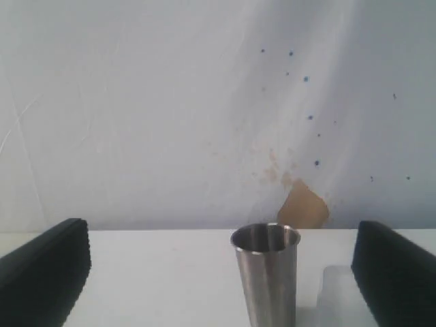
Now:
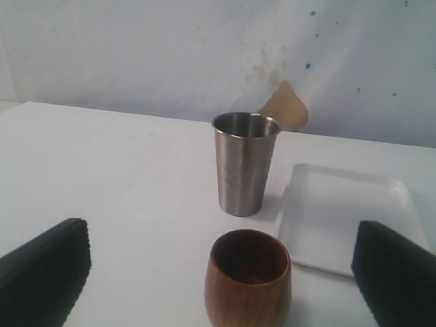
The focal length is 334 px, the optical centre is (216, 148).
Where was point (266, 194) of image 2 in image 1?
[298, 306]
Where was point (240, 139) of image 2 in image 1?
[261, 255]
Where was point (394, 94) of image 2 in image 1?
[407, 178]
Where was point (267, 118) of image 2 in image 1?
[284, 227]
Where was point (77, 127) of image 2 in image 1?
[103, 253]
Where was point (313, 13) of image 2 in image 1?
[310, 117]
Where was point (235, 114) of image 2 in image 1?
[252, 226]
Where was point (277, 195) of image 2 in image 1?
[310, 306]
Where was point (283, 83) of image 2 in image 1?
[297, 182]
